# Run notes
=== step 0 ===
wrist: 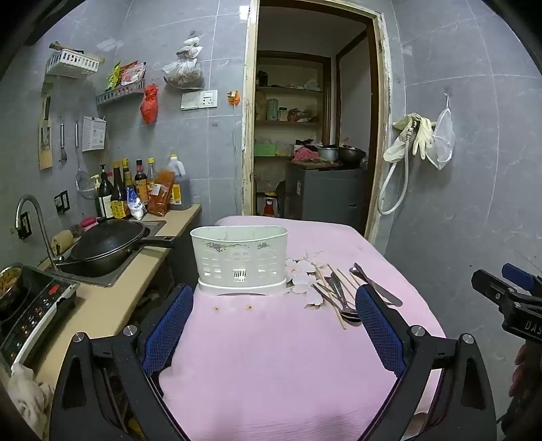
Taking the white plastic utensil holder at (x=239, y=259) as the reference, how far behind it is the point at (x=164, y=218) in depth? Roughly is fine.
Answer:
40 centimeters
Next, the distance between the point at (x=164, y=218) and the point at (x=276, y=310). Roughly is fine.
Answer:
64 centimeters
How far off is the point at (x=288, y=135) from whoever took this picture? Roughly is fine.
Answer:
212 centimeters
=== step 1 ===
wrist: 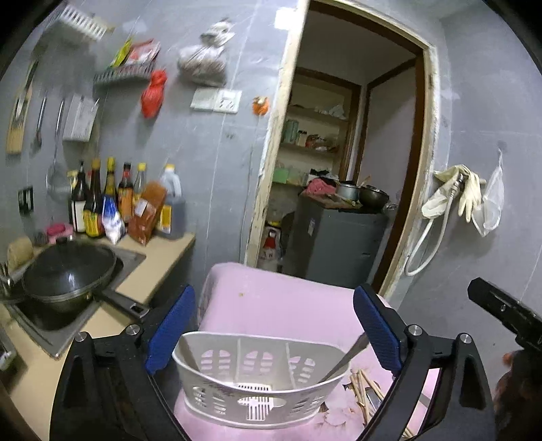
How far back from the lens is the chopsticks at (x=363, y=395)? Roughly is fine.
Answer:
24 centimeters
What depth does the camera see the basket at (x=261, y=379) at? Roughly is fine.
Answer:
24 centimeters
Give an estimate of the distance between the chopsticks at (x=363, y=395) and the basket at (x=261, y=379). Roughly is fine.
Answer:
18 centimeters
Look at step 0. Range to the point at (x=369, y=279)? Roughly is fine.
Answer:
44 centimeters
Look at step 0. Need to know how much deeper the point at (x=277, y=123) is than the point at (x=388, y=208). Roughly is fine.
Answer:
100 centimeters
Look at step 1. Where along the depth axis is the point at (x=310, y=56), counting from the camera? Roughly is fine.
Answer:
152 centimeters
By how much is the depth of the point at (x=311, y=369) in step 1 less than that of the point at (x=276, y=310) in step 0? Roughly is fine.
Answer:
15 centimeters
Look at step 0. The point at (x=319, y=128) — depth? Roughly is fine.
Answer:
208 centimeters
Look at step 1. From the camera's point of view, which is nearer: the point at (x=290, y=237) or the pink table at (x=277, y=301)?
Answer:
the pink table at (x=277, y=301)
